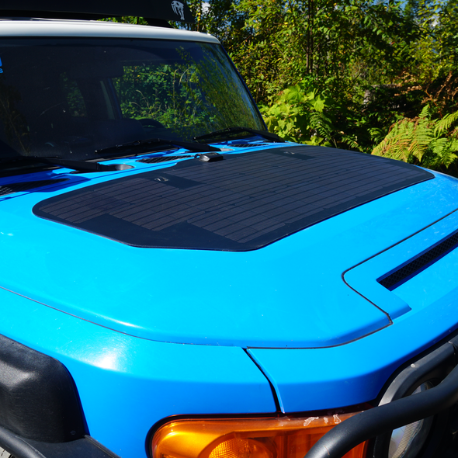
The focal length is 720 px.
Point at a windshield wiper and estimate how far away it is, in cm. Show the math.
Position in the image: (157, 143)
Opposite edges: (95, 150), (220, 149)
Size in the image = √((220 - 95)² + (150 - 149)²) = 125 px
Actual size ≈ 38.0 cm
Distance from the camera = focal length · actual size / size in the image = 720 · 38.0 / 125 = 218.9 cm
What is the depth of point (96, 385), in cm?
138.5
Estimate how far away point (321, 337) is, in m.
1.399
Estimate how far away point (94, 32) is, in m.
2.196
